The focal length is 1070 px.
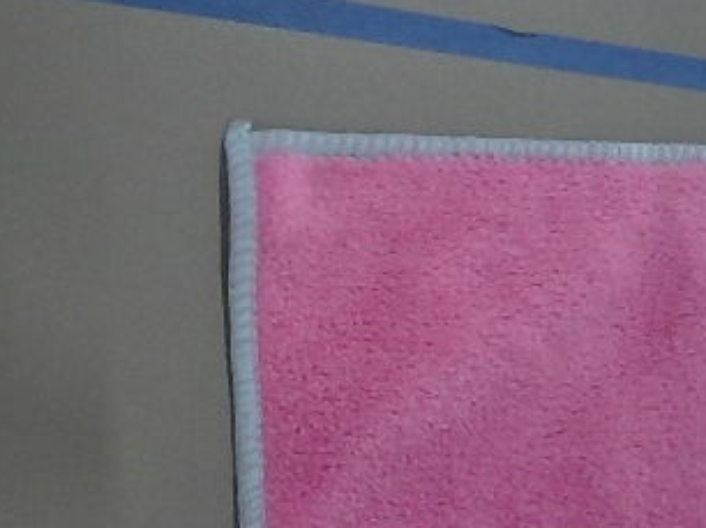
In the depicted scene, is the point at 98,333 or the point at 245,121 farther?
the point at 245,121

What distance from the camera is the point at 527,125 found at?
289 mm

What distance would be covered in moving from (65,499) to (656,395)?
15.3 centimetres

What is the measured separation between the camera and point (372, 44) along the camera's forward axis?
270mm

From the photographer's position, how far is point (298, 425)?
0.807 ft

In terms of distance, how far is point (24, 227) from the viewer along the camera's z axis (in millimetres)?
226

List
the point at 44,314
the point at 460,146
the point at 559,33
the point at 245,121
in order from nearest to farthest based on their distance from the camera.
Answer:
the point at 44,314
the point at 245,121
the point at 460,146
the point at 559,33

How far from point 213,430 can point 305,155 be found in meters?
0.07

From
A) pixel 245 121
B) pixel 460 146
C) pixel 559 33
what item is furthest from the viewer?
pixel 559 33

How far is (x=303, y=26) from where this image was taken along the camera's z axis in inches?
10.30

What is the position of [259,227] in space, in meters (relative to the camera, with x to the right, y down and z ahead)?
(-0.022, -0.009, 0.248)

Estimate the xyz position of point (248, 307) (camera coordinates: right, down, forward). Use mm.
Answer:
(-24, 10, 245)

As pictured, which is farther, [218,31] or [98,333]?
[218,31]

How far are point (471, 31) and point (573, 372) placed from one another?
0.09 metres

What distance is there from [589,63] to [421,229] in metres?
0.07

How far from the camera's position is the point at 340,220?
0.26 metres

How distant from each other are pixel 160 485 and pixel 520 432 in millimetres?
91

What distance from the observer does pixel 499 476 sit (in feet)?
0.88

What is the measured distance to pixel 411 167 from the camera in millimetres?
269

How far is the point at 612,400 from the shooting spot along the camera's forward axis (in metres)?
0.28

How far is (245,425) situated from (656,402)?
0.368ft

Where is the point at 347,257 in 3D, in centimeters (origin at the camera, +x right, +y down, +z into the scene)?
(-0.1, -0.2, 25.9)

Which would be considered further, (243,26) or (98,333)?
(243,26)
